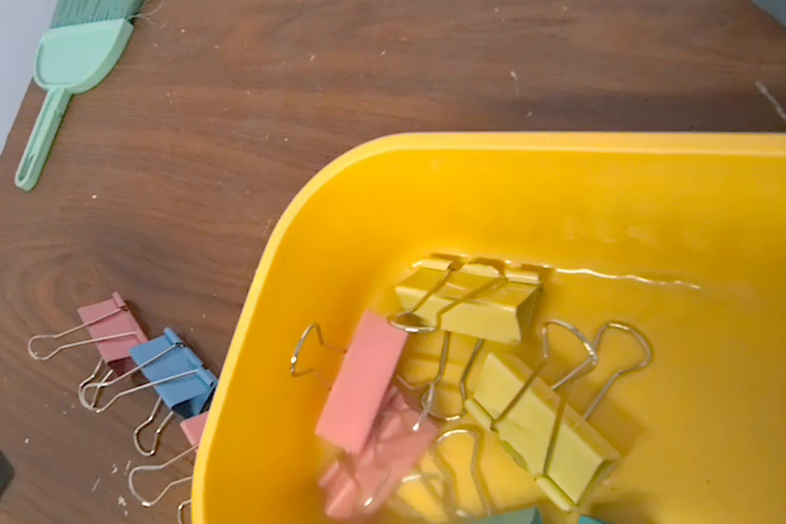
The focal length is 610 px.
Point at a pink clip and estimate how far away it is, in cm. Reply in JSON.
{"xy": [378, 342], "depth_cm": 24.9}
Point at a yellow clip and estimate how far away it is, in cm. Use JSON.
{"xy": [469, 297], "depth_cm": 23.8}
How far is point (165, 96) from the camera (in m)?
0.432
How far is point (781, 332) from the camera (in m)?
0.194
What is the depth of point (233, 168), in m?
0.367
